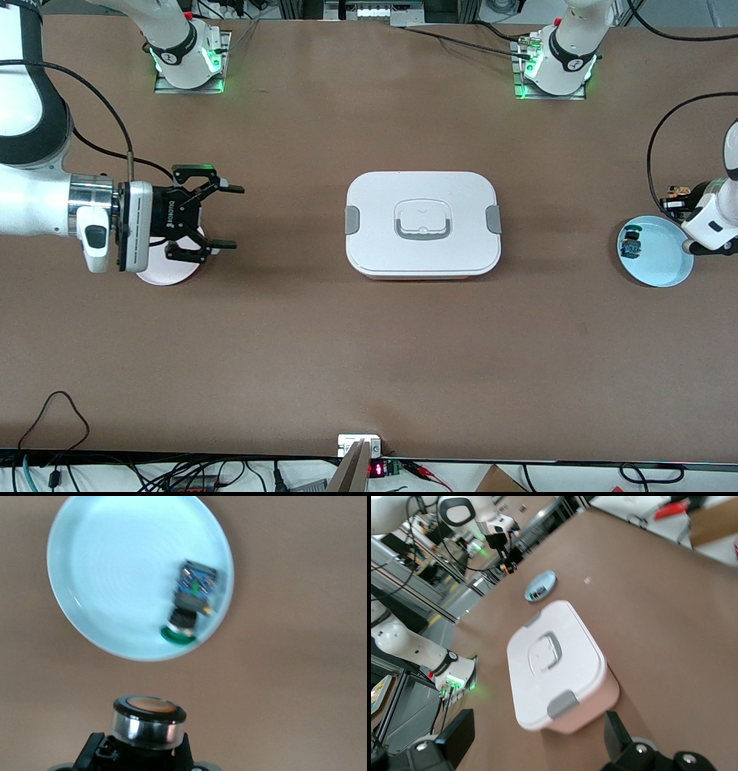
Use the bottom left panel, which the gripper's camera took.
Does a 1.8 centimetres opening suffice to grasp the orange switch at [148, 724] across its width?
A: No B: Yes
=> A
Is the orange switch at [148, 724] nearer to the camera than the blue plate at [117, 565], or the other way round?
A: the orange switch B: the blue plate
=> A
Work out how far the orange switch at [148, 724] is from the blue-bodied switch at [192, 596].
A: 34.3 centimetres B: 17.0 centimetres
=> B
